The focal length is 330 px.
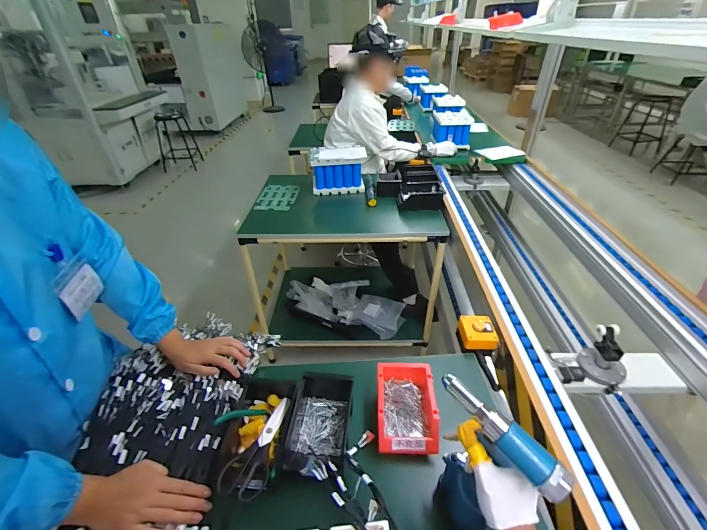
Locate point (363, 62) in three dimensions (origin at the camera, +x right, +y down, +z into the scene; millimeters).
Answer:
(55, -1099, 1796)

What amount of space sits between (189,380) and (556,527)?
2.463ft

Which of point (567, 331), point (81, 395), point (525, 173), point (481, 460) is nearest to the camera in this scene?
point (481, 460)

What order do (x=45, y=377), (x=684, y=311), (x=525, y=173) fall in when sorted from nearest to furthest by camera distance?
(x=45, y=377) < (x=684, y=311) < (x=525, y=173)

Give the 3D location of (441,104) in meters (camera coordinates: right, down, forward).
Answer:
(0.640, -1.177, 2.430)

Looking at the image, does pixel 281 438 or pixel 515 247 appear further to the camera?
pixel 515 247

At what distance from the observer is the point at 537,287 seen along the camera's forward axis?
1.636 metres

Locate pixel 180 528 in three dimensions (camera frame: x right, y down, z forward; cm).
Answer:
(-27.3, 41.8, 52.5)

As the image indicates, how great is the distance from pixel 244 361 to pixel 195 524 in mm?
304

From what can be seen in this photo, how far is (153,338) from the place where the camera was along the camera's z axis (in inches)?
28.82

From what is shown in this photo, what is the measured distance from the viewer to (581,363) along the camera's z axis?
0.870 metres

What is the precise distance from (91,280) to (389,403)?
2.080 feet

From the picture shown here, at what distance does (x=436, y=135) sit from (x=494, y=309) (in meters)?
1.462

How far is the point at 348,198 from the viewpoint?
5.190 feet

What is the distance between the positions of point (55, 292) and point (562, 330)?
1644 mm

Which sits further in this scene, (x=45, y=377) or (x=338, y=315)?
(x=338, y=315)

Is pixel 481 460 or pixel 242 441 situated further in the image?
pixel 242 441

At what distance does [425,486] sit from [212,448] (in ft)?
1.322

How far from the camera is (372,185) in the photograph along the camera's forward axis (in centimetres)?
160.7

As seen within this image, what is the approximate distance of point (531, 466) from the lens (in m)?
0.373

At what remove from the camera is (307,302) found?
1.802 m

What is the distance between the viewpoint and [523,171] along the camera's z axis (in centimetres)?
178.6

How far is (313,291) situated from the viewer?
1840 mm
